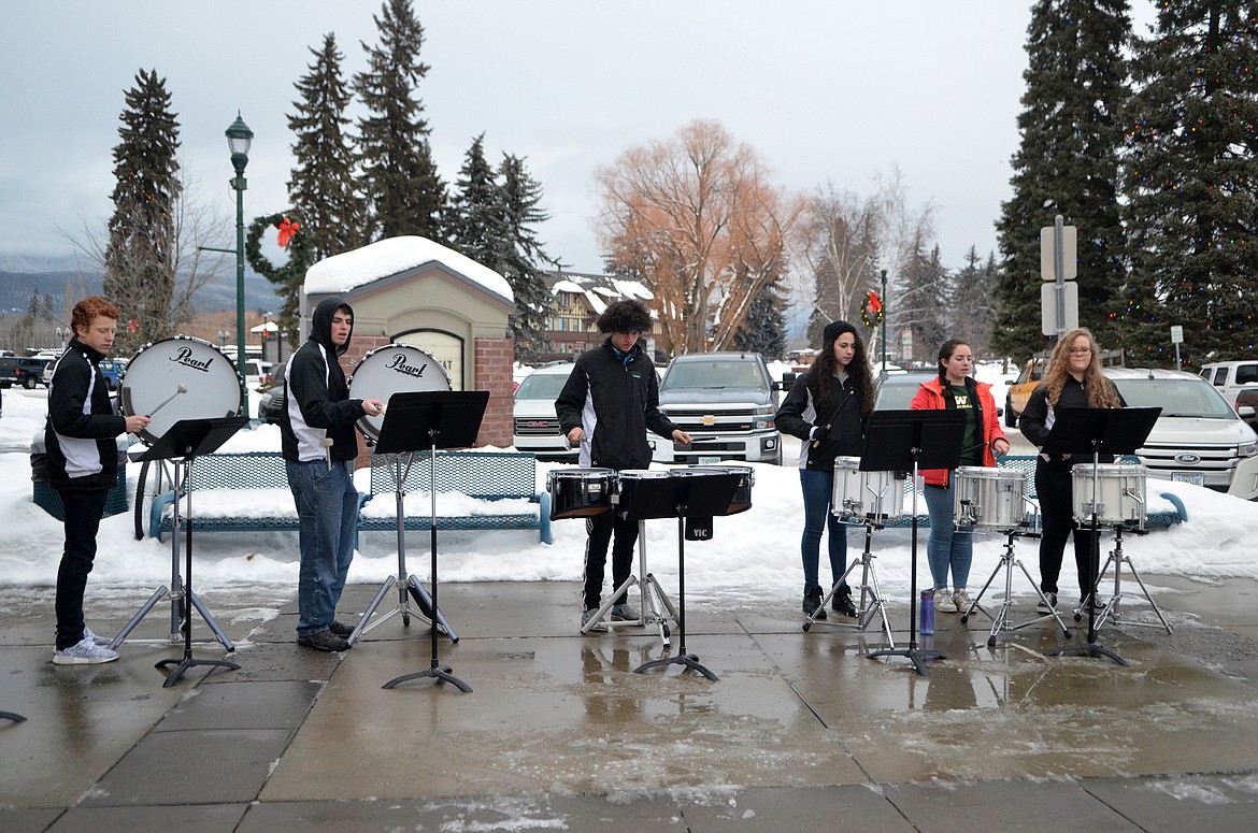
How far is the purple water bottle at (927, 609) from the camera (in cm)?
714.8
